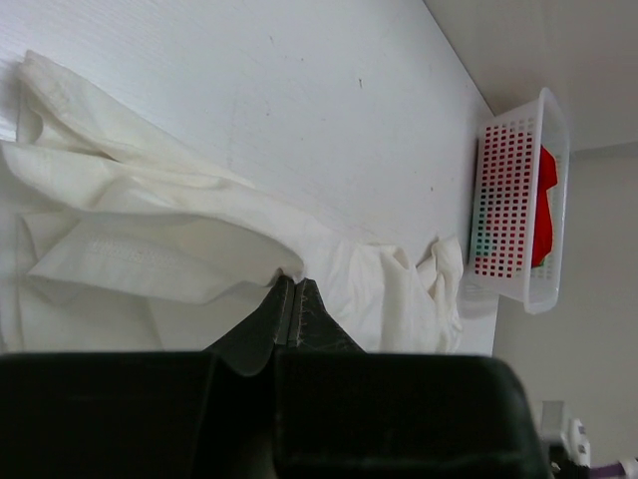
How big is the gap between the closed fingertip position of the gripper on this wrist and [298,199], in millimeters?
205

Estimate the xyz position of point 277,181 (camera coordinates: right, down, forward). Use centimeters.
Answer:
(-2.8, -5.2, 32.6)

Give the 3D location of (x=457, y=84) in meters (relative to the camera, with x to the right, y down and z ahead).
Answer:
(0.222, -0.242, 0.592)

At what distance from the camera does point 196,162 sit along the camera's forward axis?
25.5 centimetres

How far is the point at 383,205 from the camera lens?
45.1 cm

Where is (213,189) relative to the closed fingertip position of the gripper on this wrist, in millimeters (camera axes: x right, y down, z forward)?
(-57, -51, 99)

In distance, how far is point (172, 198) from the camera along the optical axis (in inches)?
8.93

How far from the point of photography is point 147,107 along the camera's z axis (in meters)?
0.240

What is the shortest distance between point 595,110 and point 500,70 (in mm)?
214

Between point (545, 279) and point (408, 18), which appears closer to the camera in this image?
point (408, 18)

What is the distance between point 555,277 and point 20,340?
0.833 metres

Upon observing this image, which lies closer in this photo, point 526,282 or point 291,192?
point 291,192

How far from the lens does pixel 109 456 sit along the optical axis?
3.0cm

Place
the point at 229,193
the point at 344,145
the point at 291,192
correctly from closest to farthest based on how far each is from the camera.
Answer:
the point at 229,193 → the point at 291,192 → the point at 344,145

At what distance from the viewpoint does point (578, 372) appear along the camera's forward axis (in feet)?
2.491

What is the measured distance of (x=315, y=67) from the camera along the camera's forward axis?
13.92 inches

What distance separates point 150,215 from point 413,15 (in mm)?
431

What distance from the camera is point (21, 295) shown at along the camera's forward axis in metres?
0.196

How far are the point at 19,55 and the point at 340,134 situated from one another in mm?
260

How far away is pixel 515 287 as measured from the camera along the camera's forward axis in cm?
58.2

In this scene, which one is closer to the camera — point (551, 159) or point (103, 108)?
point (103, 108)

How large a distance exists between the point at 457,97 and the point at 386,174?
0.243 m

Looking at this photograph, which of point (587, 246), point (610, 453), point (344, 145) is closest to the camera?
point (344, 145)

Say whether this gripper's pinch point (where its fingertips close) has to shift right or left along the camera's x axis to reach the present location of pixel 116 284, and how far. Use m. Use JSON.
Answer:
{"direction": "left", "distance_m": 0.104}

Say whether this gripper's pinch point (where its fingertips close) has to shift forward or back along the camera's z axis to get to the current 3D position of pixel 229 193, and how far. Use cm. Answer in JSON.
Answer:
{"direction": "forward", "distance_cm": 10.6}

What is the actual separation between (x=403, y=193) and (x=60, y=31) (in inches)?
14.83

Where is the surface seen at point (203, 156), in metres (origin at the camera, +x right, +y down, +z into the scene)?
(-0.074, -0.060, 0.268)
